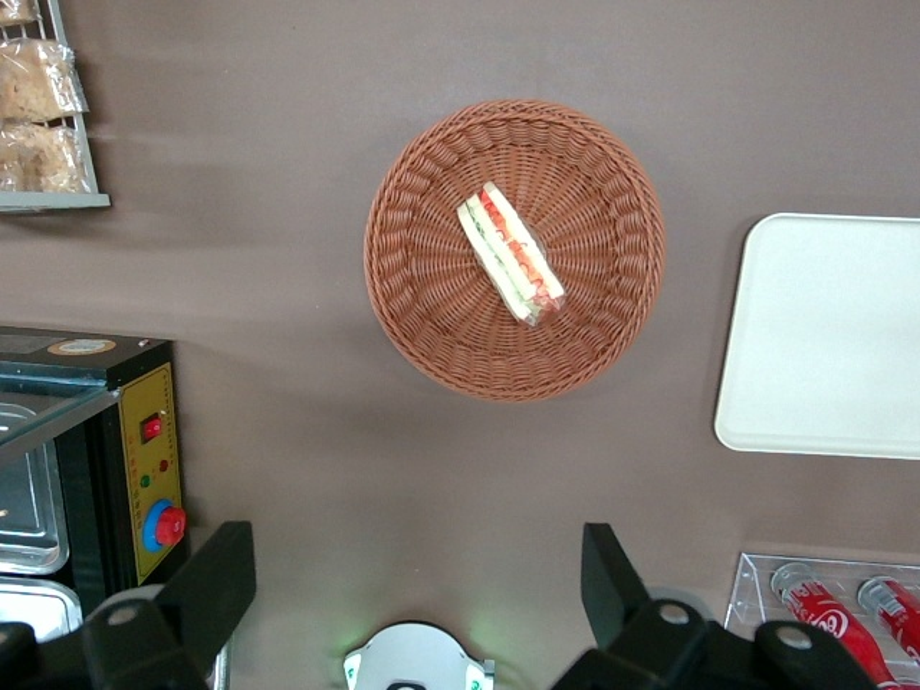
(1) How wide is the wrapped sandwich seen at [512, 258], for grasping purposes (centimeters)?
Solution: 5.2 centimeters
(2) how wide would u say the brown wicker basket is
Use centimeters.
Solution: 28.9 centimeters
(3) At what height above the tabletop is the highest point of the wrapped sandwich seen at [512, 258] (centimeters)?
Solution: 13.1 centimeters
